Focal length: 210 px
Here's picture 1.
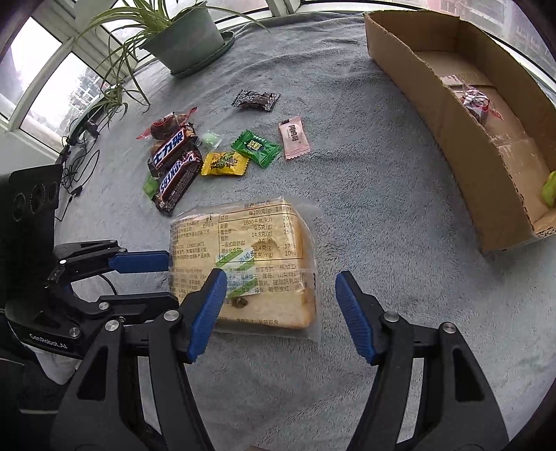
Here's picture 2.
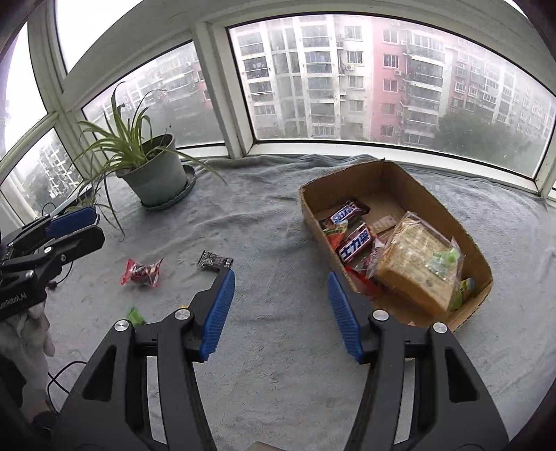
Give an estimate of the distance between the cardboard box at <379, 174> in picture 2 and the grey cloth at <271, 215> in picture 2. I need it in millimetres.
I'd say 192 millimetres.
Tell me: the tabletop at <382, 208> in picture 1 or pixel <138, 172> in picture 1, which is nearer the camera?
The tabletop at <382, 208> in picture 1 is in front.
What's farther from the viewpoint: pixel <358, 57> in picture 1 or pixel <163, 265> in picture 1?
It's pixel <358, 57> in picture 1.
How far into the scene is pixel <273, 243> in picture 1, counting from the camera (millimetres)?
The camera is 124 millimetres from pixel <273, 243> in picture 1.
